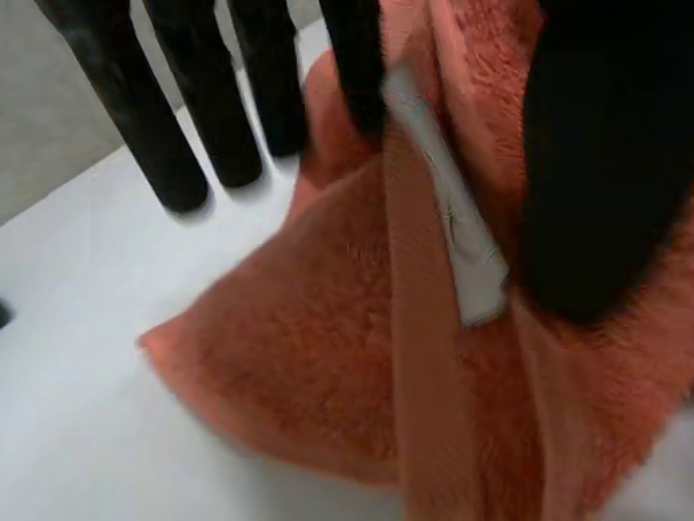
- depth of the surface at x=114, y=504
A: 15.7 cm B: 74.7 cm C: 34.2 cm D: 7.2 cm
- A: 15.7 cm
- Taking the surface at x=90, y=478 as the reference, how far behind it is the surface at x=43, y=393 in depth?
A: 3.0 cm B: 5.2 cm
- B: 5.2 cm
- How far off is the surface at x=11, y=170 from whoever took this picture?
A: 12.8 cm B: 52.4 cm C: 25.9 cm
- B: 52.4 cm
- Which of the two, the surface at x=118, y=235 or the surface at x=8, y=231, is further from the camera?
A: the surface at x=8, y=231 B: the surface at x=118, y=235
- A: the surface at x=8, y=231
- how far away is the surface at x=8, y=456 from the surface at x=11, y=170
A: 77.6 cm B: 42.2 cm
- B: 42.2 cm
